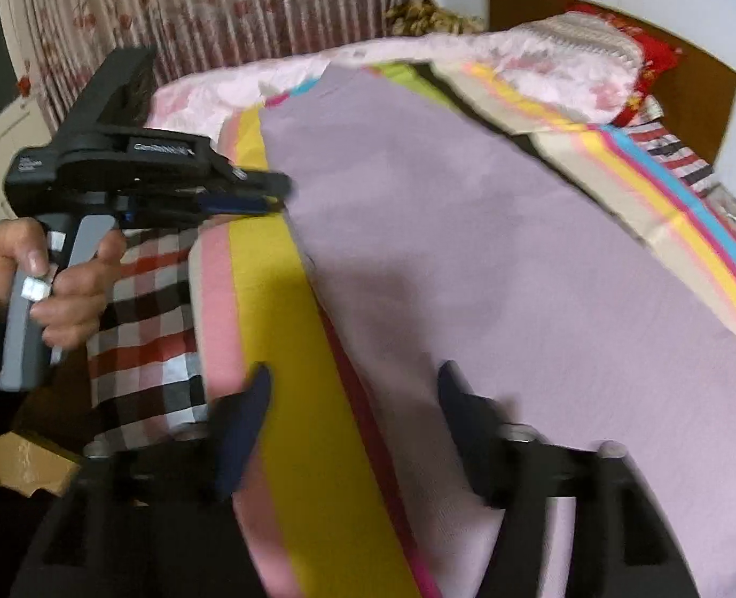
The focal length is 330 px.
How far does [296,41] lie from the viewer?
143.0 centimetres

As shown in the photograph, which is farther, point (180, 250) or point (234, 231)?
point (180, 250)

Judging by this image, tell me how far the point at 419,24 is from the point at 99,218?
76.09 inches

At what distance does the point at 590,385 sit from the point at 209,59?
2.02 metres

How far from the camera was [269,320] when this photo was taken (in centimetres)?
18.3

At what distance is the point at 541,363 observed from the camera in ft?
0.46

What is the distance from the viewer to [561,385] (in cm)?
13.4

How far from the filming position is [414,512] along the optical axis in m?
0.11

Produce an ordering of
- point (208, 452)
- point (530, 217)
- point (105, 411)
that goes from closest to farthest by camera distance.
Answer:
point (208, 452) → point (530, 217) → point (105, 411)

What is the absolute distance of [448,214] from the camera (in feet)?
0.68

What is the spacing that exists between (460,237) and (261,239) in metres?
0.13

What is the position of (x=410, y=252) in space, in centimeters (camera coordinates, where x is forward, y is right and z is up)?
(18.9, 2.5, 2.7)

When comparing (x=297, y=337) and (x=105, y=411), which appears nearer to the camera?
(x=297, y=337)

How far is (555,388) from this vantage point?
0.13 meters

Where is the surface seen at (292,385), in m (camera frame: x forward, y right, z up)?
(0.160, -0.038, -0.043)

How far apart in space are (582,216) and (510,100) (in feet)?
0.88

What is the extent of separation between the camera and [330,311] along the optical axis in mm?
179

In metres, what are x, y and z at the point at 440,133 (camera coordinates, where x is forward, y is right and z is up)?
(0.271, 0.068, 0.151)

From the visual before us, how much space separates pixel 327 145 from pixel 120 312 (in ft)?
1.31

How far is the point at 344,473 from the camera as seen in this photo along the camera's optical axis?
13.0 centimetres

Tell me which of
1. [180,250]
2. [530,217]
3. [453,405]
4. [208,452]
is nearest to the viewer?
[208,452]

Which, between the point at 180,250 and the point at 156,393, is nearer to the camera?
the point at 156,393

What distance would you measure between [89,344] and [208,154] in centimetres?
41.8
